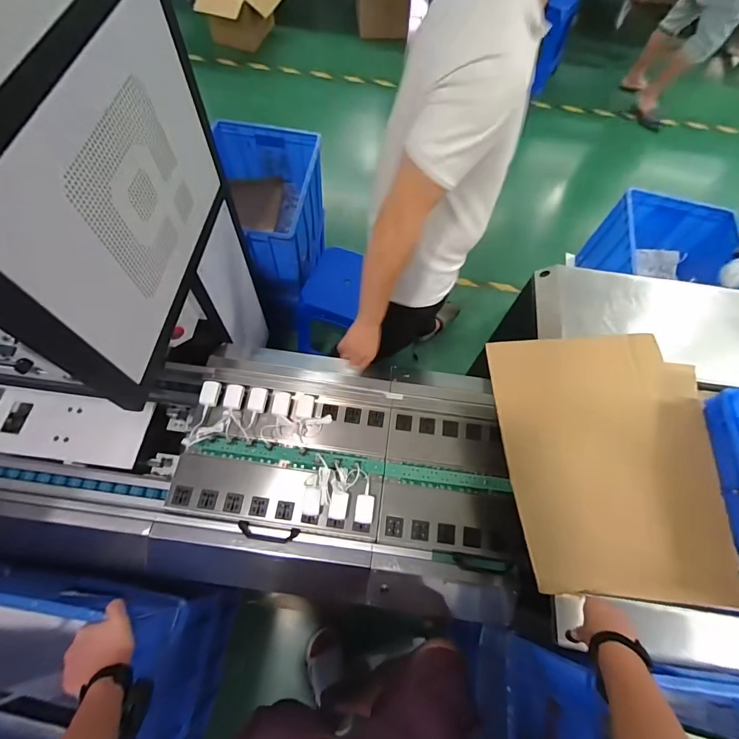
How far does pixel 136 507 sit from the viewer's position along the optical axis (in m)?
0.939

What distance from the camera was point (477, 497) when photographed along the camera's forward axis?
0.942 metres

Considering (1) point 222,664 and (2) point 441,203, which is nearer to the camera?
(2) point 441,203

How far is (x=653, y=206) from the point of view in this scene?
1448 mm

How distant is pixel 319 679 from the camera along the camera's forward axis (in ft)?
4.154

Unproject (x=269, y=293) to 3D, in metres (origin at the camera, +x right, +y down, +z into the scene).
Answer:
(-0.366, -0.279, 1.450)

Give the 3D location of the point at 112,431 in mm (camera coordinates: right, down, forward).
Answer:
(-650, 158, 1000)

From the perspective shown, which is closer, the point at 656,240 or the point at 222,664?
the point at 222,664

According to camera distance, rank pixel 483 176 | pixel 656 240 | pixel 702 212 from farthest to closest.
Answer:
pixel 656 240 → pixel 702 212 → pixel 483 176

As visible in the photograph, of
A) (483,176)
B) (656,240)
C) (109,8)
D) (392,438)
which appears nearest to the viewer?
(109,8)

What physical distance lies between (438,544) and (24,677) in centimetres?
87.0

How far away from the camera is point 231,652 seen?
1286mm

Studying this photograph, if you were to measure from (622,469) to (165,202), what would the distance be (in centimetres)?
105.3

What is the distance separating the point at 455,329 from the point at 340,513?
3.724 ft

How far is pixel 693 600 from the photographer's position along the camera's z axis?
71.6 cm

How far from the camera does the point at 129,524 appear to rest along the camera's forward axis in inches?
36.32

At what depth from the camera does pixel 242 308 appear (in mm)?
1303

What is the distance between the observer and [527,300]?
1.117m

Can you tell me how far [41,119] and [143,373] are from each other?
429 mm

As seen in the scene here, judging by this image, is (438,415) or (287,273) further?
(287,273)

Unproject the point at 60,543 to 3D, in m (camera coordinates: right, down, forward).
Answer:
(-0.732, 0.412, 0.934)

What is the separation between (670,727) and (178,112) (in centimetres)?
116.9

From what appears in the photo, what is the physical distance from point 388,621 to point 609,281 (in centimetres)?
119.9
